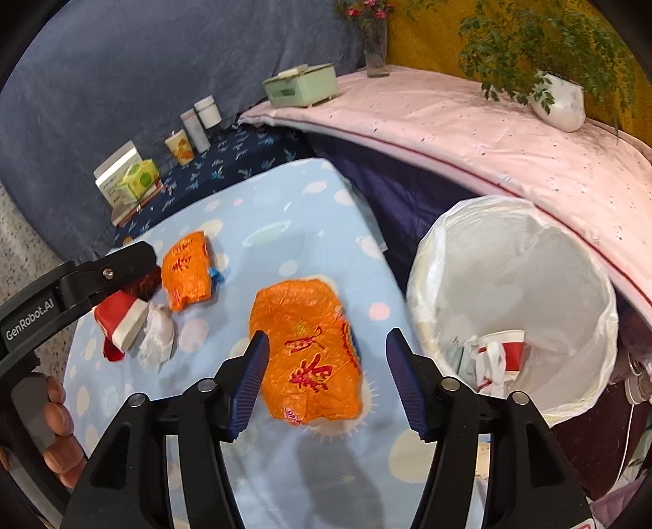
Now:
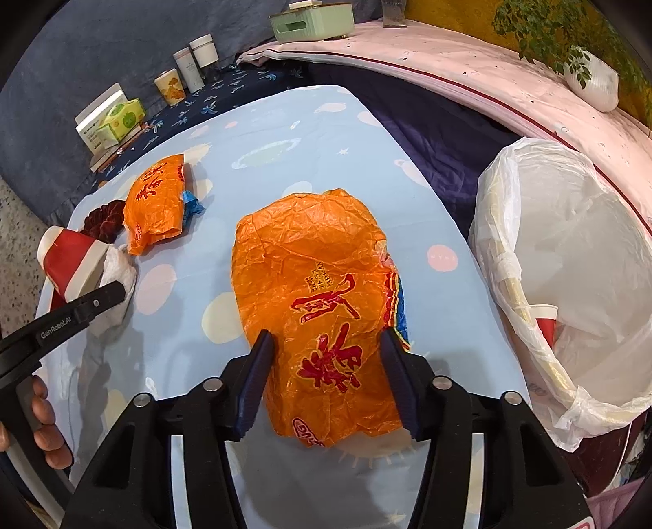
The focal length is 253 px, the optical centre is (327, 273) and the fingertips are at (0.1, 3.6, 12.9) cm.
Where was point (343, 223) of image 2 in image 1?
[316, 295]
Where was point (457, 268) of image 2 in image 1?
[389, 317]
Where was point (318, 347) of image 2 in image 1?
[301, 366]
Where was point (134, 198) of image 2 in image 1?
[170, 268]
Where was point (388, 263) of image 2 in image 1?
[342, 318]
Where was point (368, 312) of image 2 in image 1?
[331, 347]
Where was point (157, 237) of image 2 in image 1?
[193, 299]
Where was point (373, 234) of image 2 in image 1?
[333, 302]
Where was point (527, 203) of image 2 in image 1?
[478, 250]
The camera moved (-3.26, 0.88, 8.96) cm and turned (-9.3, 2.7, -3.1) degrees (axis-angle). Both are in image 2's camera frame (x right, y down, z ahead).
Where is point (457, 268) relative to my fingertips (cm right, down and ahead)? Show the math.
Match in image 1: (389, 317)
Lens distortion: too large to triangulate
Depth by eye: about 13.5 cm
Right of the camera: about 7.6 cm
Down from the camera: about -0.3 cm
Offset = (right, down, depth) - fingertips = (7.6, -0.3, 13.5) - (0.1, 3.6, 12.9) = (7.5, -3.9, 0.6) cm
Is that point where the fingertips would close? no
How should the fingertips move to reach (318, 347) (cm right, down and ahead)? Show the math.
Match in image 1: (301, 366)
Lens distortion: too large to triangulate
Depth by eye: about 10.4 cm
Right of the camera = (x - centre x) * depth / focal length = (318 - 327) * 10.4 / 253 = -0.4 cm
Down from the camera = (y - centre y) * depth / focal length = (347 - 273) * 10.4 / 253 = 3.0 cm
Offset = (right, down, depth) - fingertips = (-0.4, 3.0, 10.4) - (0.1, 3.6, 12.9) = (-0.5, -0.6, -2.5) cm
Is that point where the fingertips would close? maybe
